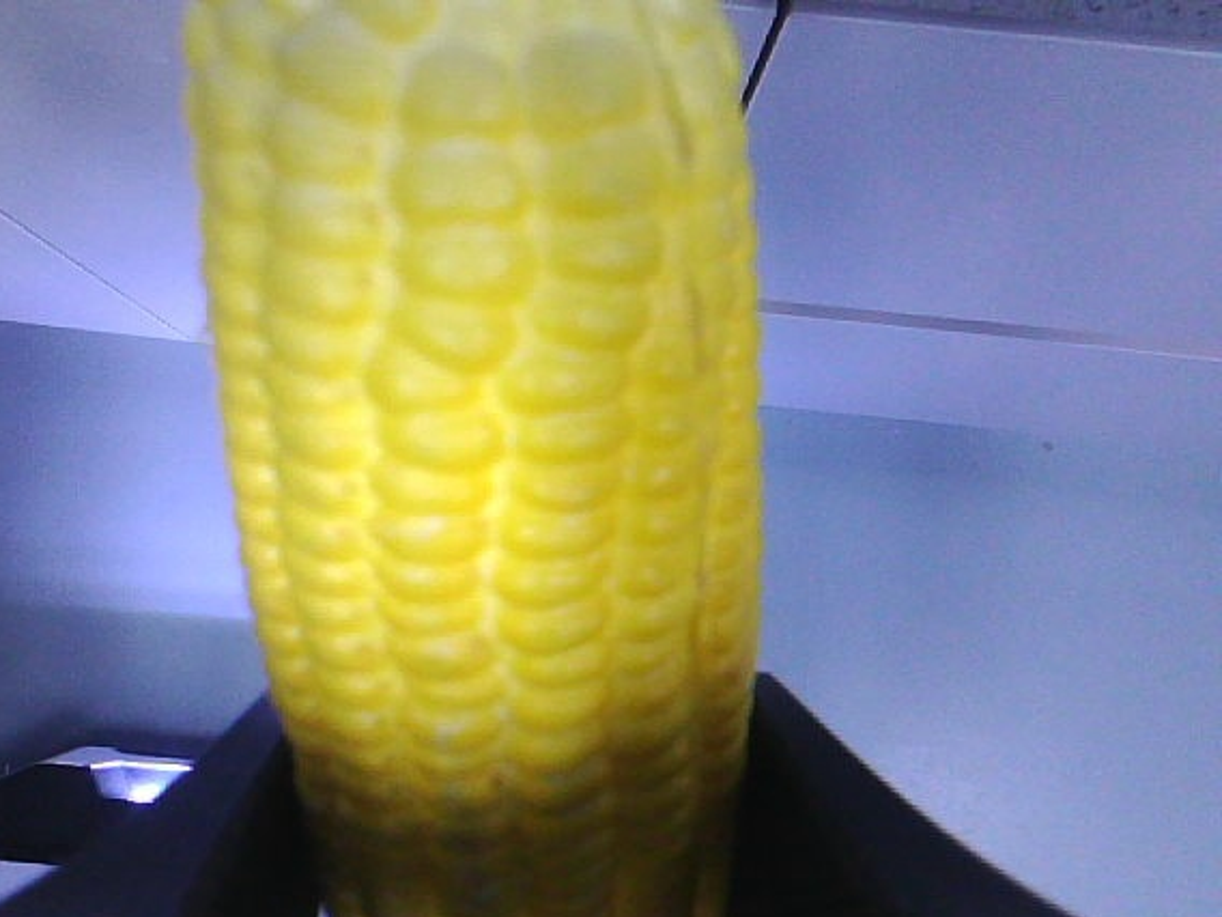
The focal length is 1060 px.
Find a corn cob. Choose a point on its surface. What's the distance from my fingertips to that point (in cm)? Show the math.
Where the fingertips would meet: pixel (534, 747), depth ≈ 12.0 cm
Corn cob: pixel (478, 205), depth ≈ 6.9 cm
Forward = object depth − fingertip depth = 6.9 − 12.0 = -5.1 cm
Right of the fingertips ≈ -0.4 cm
Down from the fingertips ≈ -4.8 cm
Distance = √(forward² + right² + down²) = √((-5.1)² + (-0.4)² + (-4.8)²) = 7.0 cm
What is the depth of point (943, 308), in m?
0.61
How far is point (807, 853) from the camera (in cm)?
8.3
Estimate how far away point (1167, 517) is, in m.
1.01
